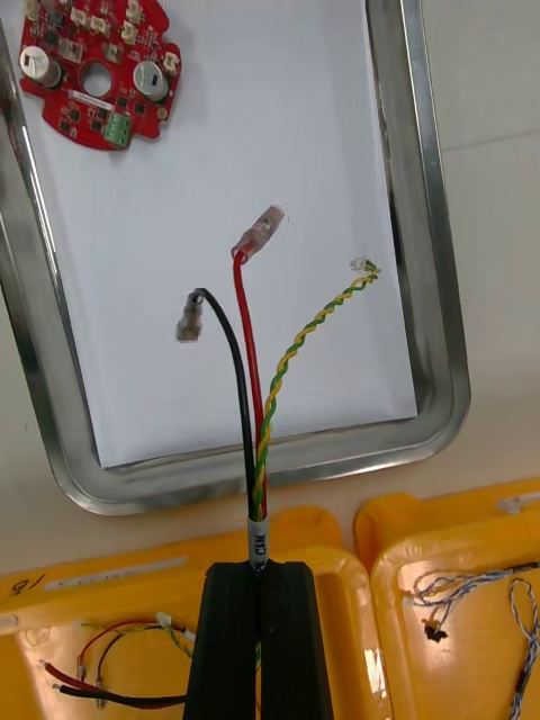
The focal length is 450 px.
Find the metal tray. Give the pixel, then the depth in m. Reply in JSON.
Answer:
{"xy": [425, 236], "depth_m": 0.254}

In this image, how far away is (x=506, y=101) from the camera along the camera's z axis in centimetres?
26.7

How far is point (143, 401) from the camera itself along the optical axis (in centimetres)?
29.2

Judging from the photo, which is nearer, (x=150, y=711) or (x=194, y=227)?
(x=194, y=227)

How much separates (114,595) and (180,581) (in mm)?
38

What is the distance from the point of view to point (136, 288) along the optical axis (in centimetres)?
28.1

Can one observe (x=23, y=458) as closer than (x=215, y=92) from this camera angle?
No

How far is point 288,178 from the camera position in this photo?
10.69 inches

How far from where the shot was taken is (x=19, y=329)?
0.842 feet

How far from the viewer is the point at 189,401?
29.2 cm

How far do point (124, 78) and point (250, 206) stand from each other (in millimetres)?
102

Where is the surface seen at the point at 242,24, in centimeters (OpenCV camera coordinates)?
(-1.1, -19.7, 25.7)

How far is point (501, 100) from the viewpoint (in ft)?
0.88

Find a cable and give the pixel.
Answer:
(253, 383)

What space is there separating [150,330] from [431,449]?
190mm

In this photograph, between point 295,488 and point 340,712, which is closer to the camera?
point 295,488

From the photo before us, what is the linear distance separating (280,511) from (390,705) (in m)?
0.13

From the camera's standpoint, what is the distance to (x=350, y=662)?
10.24 inches

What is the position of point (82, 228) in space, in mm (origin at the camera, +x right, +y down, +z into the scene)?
(-111, -81, 275)
